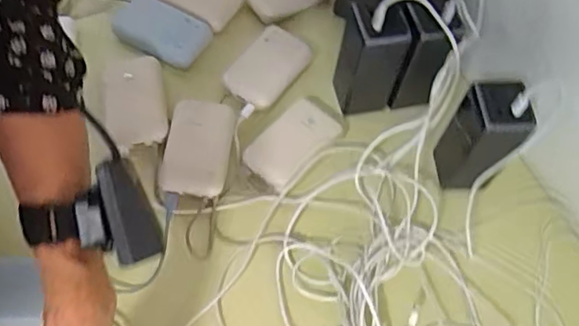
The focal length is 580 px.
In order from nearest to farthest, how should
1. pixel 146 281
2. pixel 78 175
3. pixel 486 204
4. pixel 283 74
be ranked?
pixel 78 175 → pixel 146 281 → pixel 486 204 → pixel 283 74

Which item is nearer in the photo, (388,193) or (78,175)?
(78,175)

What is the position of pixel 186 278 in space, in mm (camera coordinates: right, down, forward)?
(-95, 107, 533)

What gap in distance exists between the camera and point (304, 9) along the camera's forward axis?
0.703 meters

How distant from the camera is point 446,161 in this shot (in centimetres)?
61.4

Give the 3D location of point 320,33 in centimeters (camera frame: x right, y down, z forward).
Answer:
(3.8, -15.8, 70.4)

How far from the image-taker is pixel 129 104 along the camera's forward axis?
0.619 meters

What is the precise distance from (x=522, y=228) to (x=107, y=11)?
528 millimetres

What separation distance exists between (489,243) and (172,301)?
0.315 m

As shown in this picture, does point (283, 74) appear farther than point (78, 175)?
Yes

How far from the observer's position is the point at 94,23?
68.1 centimetres

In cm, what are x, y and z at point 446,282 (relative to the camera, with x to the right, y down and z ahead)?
(14.7, 11.2, 54.4)

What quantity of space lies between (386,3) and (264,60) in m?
0.182

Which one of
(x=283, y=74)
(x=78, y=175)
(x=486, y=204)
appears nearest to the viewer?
(x=78, y=175)

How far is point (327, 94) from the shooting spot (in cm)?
65.2

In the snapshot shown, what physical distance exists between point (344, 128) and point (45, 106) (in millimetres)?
328

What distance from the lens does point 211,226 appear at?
55.8cm

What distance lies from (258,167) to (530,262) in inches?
11.31

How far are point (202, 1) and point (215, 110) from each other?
0.171 metres

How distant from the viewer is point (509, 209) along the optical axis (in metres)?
0.593

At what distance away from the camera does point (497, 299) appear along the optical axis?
56.2 centimetres

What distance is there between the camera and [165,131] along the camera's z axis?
1.988ft

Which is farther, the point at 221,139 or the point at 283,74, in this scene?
the point at 283,74
